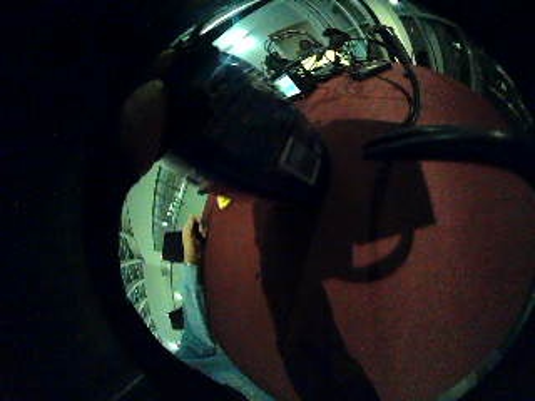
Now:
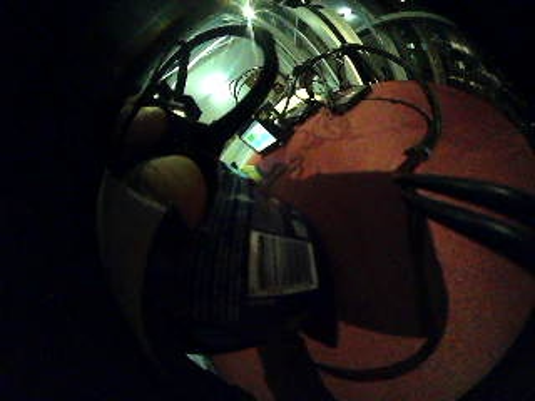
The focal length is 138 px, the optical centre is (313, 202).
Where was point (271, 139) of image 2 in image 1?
[296, 90]
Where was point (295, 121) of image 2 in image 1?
[319, 79]
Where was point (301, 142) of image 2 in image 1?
[321, 96]
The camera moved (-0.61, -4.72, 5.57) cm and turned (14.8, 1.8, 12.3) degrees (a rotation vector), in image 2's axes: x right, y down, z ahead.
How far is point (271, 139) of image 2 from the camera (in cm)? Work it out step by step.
Match in image 1: (296, 90)
Lens distortion: too large to triangulate
Estimated depth ≈ 27.1 cm
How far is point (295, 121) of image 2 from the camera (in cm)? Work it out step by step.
Match in image 1: (319, 79)
Lens distortion: too large to triangulate
Estimated depth ≈ 28.0 cm
